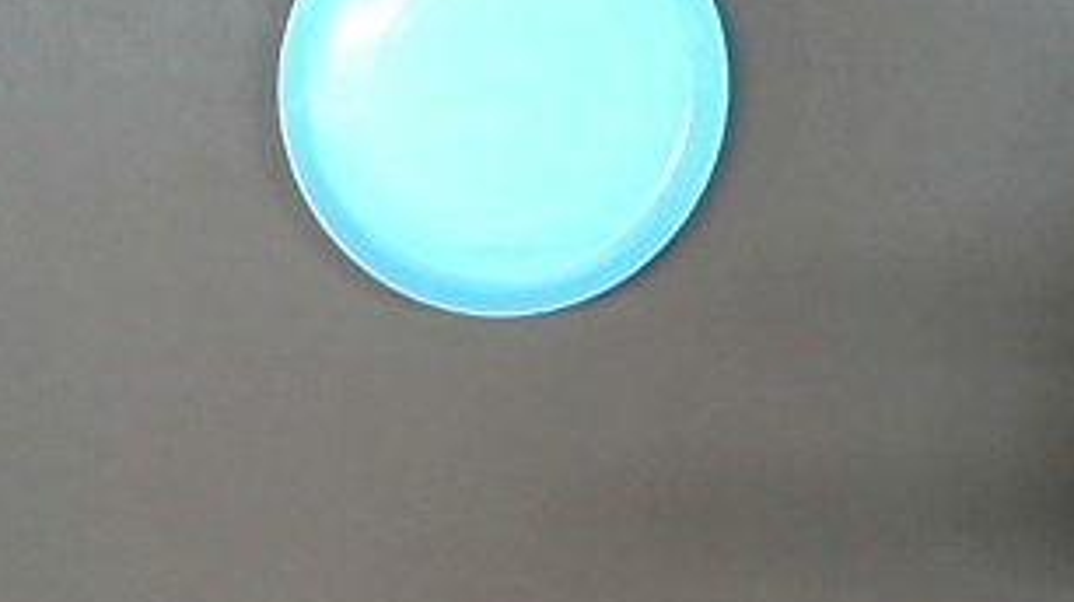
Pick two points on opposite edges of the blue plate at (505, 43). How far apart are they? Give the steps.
True span: about 18.4 cm
Edges: (281, 87), (725, 87)
Apparent span = 725 - 281 = 444 px
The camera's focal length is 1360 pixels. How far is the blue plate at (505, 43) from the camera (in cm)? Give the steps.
Depth = focal length * true span / apparent span = 1360 * 18.4 / 444 = 56.4 cm
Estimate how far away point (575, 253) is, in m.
0.58
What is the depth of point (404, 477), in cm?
61.3
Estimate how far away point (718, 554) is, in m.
0.61
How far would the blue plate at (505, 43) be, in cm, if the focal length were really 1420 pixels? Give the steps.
Depth = focal length * true span / apparent span = 1420 * 18.4 / 444 = 58.8 cm
